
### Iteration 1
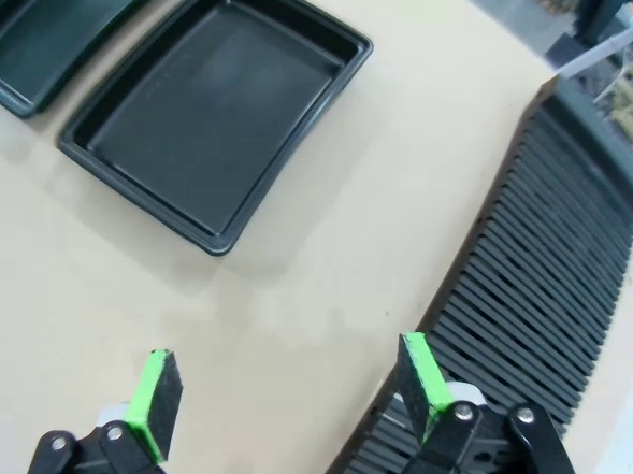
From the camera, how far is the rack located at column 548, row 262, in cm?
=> 27.1
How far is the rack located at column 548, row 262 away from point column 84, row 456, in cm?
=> 31.6
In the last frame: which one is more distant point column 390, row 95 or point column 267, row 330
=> point column 390, row 95

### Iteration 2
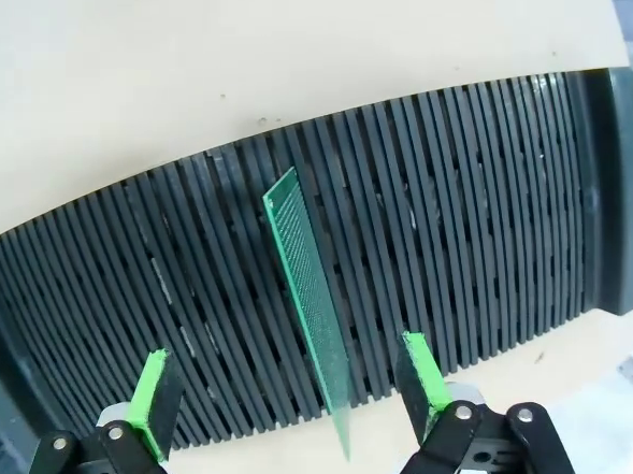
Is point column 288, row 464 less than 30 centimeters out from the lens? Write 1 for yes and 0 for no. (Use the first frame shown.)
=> 1
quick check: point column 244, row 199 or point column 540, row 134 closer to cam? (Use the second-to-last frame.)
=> point column 244, row 199
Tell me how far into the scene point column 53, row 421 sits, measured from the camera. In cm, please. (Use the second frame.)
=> 20.3
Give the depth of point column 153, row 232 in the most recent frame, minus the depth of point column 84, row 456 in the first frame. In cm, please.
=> 11.5
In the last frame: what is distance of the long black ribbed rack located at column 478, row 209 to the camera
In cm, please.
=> 20.7
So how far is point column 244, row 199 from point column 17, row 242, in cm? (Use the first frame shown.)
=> 16.5
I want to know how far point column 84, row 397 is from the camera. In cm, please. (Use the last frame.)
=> 20.8
